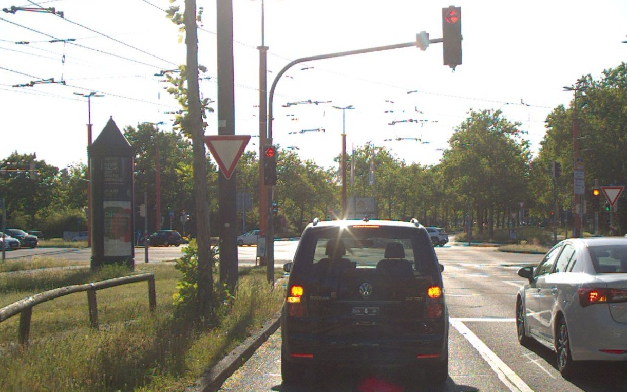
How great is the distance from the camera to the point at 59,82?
22.6m

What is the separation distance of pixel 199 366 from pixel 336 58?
1064 cm

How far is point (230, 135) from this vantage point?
14.7 meters

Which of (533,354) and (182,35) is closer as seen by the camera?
(533,354)

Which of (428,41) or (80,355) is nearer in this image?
(80,355)

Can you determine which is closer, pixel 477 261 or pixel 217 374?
pixel 217 374

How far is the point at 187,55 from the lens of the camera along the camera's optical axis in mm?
12450

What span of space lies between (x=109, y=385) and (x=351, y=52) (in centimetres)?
1179

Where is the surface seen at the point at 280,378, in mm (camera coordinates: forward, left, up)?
(8738, 349, -1836)

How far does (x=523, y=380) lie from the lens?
8.39m

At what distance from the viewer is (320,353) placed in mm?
7940

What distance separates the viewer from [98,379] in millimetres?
7113

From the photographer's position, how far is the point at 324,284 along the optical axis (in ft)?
26.3

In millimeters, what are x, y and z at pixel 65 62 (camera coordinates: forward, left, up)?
(22425, 6479, 3322)

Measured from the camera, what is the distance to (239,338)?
1088 cm

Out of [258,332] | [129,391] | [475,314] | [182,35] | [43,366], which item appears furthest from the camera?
[475,314]

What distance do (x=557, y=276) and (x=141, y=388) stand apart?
5.01m

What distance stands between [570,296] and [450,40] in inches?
363

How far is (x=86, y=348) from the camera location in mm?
8010

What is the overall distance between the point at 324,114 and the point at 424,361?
83.2ft

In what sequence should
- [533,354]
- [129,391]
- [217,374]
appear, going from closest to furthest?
[129,391]
[217,374]
[533,354]

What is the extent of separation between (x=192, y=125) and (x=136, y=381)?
18.5ft

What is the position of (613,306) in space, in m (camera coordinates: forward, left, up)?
(8.02, -2.98, -1.05)
